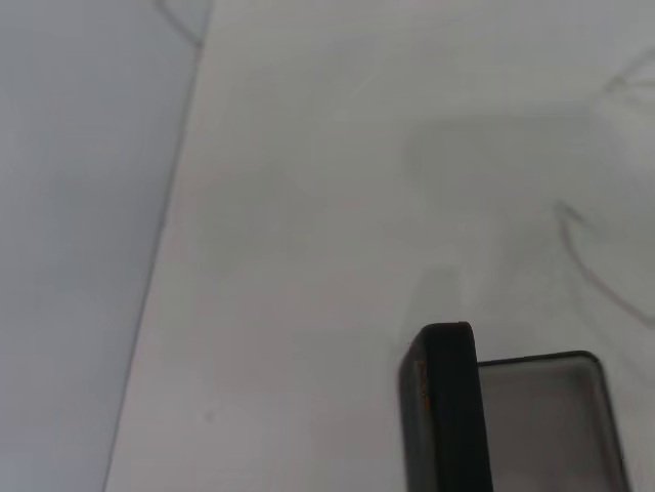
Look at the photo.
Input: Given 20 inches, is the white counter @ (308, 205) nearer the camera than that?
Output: yes
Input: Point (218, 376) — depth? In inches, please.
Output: 15.0 inches
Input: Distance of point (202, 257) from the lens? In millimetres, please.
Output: 420 millimetres
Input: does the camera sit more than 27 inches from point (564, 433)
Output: no
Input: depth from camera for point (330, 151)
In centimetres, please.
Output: 40.0 centimetres
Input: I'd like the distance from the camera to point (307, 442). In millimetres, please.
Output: 339 millimetres
